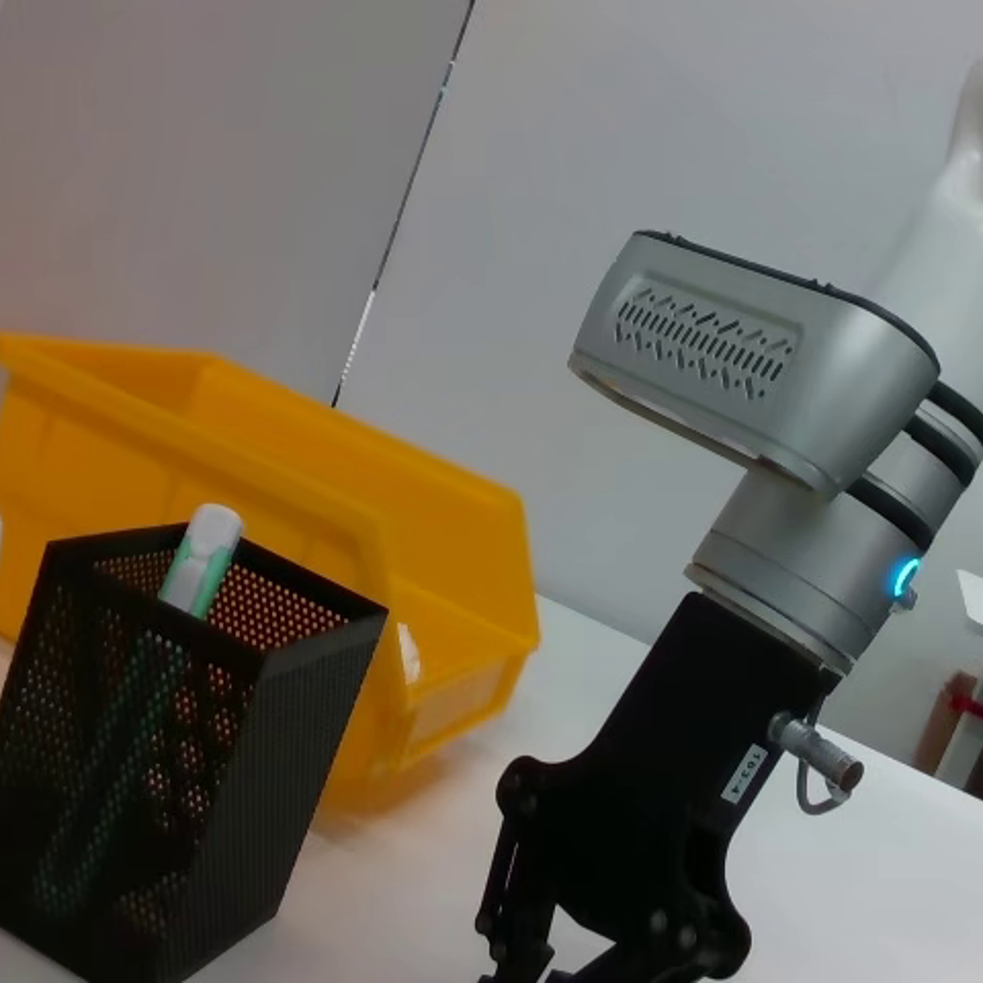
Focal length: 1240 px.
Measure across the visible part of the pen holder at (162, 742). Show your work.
Real size ≈ 9.8 cm
Edges: (1, 698), (312, 815)
Size in the image = √((312 − 1)² + (815 − 698)²) = 332 px
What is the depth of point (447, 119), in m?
0.915
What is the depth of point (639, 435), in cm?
90.2
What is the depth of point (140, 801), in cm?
33.5
